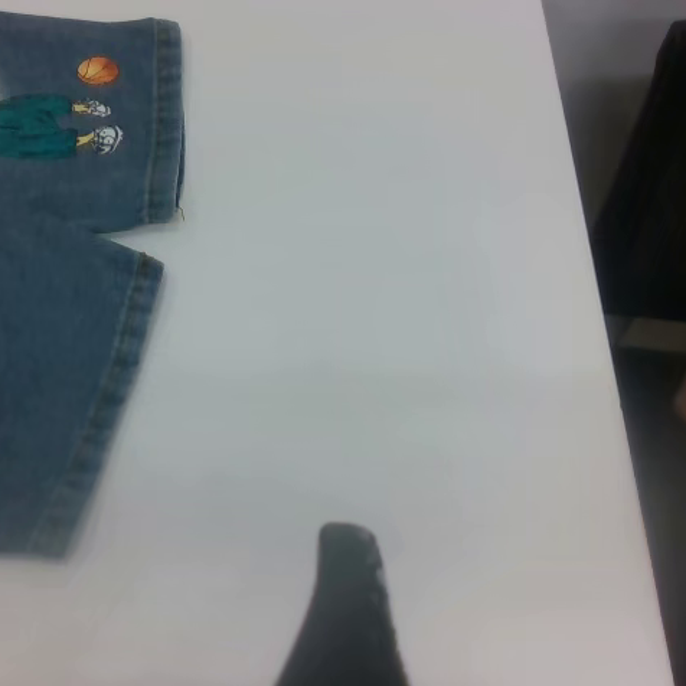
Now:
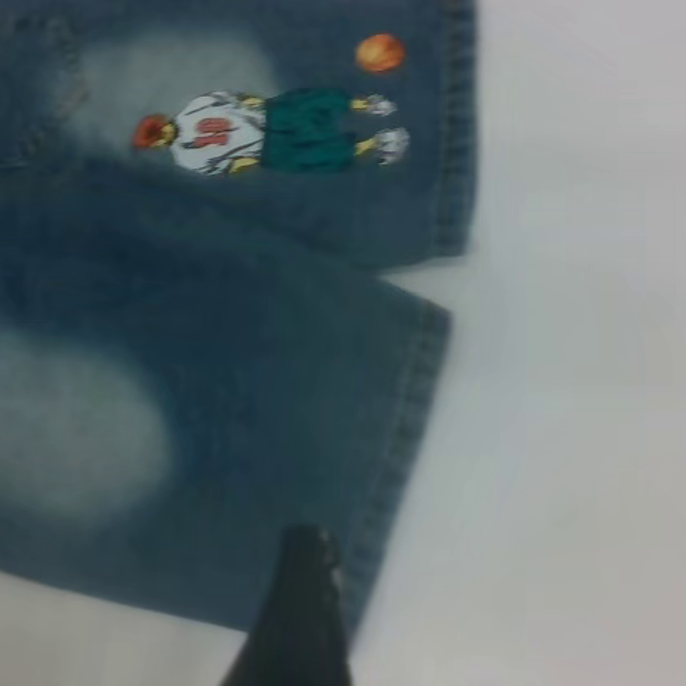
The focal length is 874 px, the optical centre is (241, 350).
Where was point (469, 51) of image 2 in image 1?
[174, 70]
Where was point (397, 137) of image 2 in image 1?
[113, 133]
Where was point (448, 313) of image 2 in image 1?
[160, 263]
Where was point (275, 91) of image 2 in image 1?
[1, 96]
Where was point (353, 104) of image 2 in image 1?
[75, 107]
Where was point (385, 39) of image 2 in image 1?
[102, 61]
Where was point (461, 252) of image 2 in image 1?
[171, 219]
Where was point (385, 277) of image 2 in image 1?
[103, 235]
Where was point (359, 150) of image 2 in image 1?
[80, 142]
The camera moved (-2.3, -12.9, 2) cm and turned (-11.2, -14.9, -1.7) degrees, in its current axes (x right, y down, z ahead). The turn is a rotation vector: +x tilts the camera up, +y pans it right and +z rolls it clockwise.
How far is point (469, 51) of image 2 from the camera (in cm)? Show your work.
In image 1: (174, 70)
Lens distortion: small
Corrected for the turn = (174, 70) rotated by (11.2, 14.9, 1.7) degrees = (420, -140)
Shift in y = -140 - 51 = -191 px
Pixels from centre = -140 - 350 = -490 px
Depth = (focal length × move down - pixels from centre × move ahead) / shift = (874 × (-12.9) - (-490) × 2) / (-191) = (-11274.6 - (-980)) / (-191) = -10294.6 / (-191) = 53.9 cm
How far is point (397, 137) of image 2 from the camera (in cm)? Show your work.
In image 1: (113, 133)
Lens distortion: small
Corrected for the turn = (113, 133) rotated by (11.2, 14.9, 1.7) degrees = (351, -61)
Shift in y = -61 - 137 = -198 px
Pixels from centre = -61 - 350 = -411 px
Depth = (focal length × move down - pixels from centre × move ahead) / shift = (874 × (-12.9) - (-411) × 2) / (-198) = (-11274.6 - (-822)) / (-198) = -10452.6 / (-198) = 52.8 cm
